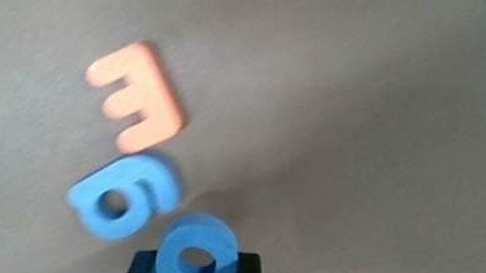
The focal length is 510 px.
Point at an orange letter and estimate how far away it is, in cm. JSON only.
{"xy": [147, 96], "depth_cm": 16.0}
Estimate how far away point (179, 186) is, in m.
0.171
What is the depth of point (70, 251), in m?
0.177
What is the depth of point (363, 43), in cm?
16.1
